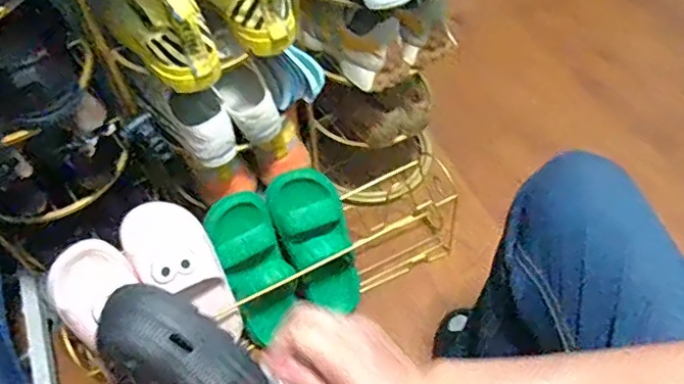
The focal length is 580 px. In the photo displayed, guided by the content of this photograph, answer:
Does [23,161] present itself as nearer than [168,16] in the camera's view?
No

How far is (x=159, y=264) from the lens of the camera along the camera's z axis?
0.800 metres

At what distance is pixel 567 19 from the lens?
1491 mm

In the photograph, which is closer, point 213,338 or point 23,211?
point 213,338

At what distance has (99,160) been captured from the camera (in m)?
0.771

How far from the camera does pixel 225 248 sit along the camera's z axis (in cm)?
88.9

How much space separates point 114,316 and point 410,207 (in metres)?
0.760

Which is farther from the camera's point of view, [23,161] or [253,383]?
[23,161]

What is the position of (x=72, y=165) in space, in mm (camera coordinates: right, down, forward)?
(-347, -34, 748)

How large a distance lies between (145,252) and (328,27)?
1.376ft

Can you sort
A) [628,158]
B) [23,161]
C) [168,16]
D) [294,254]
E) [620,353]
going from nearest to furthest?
1. [620,353]
2. [168,16]
3. [23,161]
4. [294,254]
5. [628,158]

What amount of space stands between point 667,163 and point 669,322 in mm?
728

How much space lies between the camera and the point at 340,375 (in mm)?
409

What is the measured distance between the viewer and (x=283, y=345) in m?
0.420

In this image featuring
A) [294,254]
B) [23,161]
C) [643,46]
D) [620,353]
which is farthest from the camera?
[643,46]

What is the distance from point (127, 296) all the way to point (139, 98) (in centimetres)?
45.0

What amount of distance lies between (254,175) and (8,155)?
0.347 meters

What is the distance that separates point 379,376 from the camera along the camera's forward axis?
0.415 metres

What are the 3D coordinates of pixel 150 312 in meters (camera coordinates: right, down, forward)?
(-0.138, 0.087, 0.420)

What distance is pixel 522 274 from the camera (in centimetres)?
59.8

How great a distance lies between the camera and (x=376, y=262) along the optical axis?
1.074m

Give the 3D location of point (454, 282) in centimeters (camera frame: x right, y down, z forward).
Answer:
(21.0, 16.8, 107.9)

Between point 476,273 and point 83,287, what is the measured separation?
66.6 centimetres
